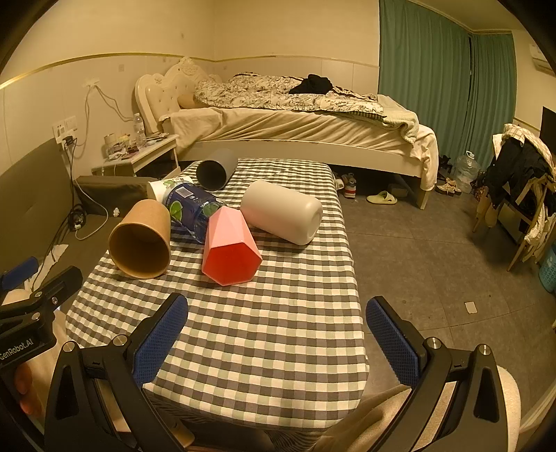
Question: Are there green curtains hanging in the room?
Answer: Yes, there are.

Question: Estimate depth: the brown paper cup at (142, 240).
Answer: about 29.2 centimeters

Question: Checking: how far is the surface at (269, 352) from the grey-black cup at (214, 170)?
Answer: about 37.8 centimeters

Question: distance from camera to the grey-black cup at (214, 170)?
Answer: about 43.8 centimeters

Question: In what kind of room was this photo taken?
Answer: Bedroom

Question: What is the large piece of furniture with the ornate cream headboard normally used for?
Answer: Sleeping

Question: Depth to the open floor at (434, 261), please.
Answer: about 95.1 centimeters

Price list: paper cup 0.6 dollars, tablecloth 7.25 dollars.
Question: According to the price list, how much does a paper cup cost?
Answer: A paper cup costs 0.6 dollars.

